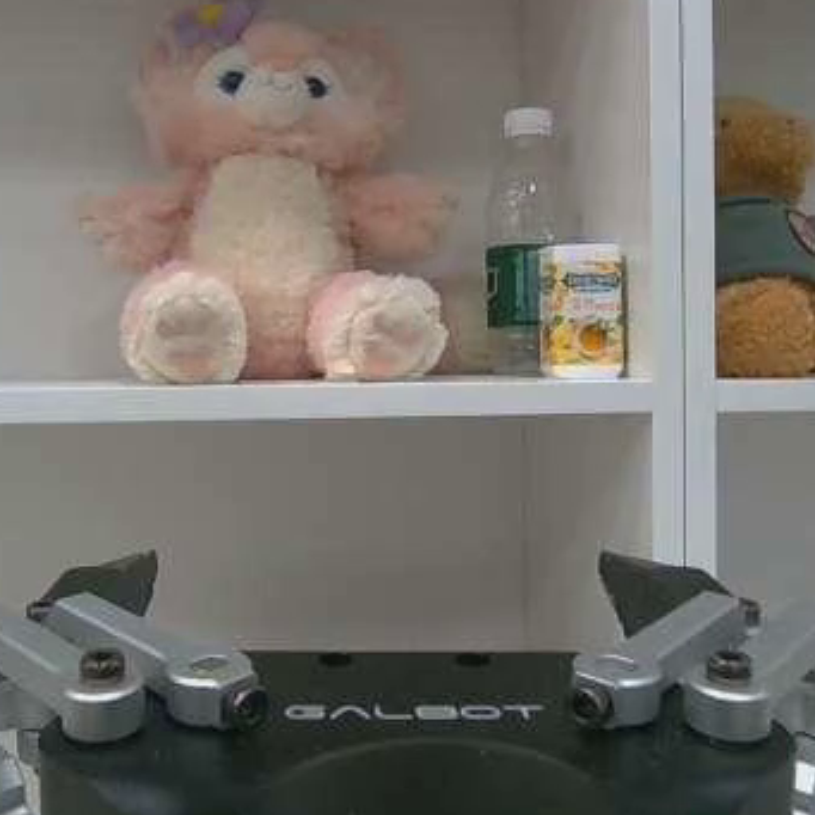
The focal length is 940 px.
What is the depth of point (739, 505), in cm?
78.0
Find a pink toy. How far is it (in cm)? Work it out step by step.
Location: (276, 115)
Edge pixels: (127, 190), (443, 190)
Apparent size = 443 − 127 = 316 px
True size ≈ 20.9 cm
Distance = focal length × true size ÷ apparent size = 940 × 20.9 ÷ 316 = 62.2 cm
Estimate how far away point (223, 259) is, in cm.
59.1
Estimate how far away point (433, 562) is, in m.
0.756
